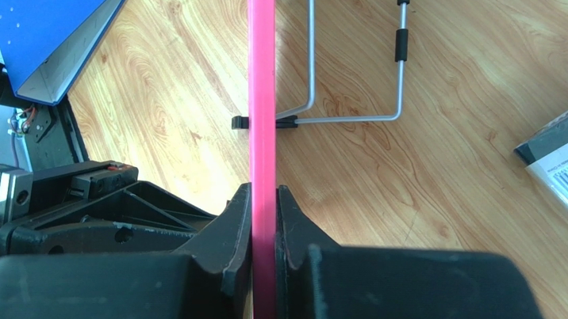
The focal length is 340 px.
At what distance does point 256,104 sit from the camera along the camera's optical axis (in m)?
0.10

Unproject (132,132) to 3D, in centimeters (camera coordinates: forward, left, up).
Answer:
(49.2, 22.4, 4.0)

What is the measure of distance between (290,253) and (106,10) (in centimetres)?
61.9

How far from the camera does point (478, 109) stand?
27.9 cm

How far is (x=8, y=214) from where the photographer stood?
0.14 m

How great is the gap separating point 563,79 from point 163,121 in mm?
422

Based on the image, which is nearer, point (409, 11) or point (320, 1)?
point (409, 11)

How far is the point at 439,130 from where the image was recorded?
0.29 m

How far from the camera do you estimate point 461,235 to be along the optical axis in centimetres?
27.8

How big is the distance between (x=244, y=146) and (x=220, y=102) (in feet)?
0.22

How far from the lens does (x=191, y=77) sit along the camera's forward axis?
44.2 cm

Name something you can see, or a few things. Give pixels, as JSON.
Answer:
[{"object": "wire stand", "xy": [398, 61]}]

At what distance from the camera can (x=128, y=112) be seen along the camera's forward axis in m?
0.50

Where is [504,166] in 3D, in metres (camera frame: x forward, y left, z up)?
(0.268, -0.167, -0.005)

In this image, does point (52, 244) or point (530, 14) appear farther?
point (530, 14)

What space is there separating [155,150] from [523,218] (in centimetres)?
41.2

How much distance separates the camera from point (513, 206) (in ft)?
0.86

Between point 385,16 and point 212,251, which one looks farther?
point 385,16
